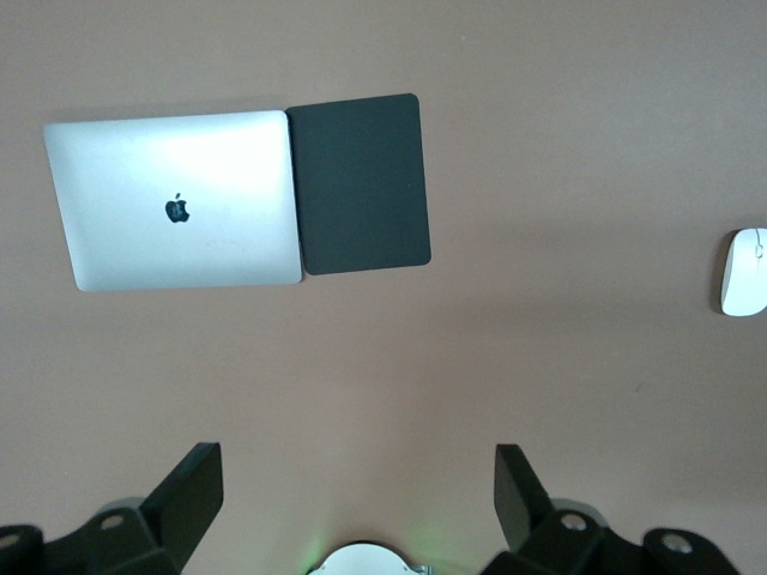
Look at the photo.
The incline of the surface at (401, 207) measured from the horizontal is 1 deg.
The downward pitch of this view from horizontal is 76 deg.
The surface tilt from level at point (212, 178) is 1 deg.
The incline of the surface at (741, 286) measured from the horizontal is 6 deg.
